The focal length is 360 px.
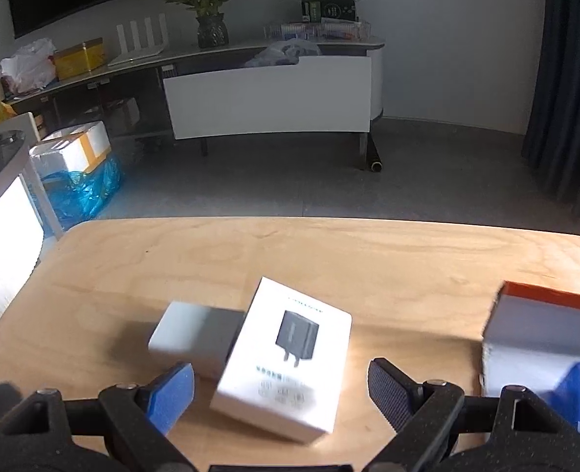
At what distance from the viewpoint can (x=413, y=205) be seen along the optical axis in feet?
3.416

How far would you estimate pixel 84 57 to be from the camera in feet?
3.791

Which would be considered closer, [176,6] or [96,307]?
[96,307]

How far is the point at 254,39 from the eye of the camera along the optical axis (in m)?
1.153

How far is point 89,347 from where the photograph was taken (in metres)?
0.223

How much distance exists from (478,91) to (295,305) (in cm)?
147.7

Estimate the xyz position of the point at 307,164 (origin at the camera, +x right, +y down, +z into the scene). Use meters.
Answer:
(0.061, -0.250, 1.269)

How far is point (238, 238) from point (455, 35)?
1343mm

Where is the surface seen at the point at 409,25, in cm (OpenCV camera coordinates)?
(45.1, -81.2, 117.1)

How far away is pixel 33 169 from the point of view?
0.554 m

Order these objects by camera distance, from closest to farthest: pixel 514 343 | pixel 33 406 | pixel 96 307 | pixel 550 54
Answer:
pixel 33 406, pixel 514 343, pixel 96 307, pixel 550 54

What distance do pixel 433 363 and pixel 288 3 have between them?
136.1 cm

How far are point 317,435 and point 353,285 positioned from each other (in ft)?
0.413

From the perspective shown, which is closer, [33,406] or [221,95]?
[33,406]

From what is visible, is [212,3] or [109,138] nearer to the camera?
[212,3]

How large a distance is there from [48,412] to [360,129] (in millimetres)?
1067

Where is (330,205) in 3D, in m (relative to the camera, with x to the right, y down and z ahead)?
(0.118, -0.088, 1.056)

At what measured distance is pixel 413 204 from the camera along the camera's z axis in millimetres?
1041

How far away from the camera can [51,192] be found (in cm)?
100.1

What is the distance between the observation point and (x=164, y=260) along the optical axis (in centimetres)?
29.6

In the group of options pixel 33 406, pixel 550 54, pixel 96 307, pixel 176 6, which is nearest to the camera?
pixel 33 406

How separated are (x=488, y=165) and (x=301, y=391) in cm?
137.0

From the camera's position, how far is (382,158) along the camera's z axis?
50.58 inches
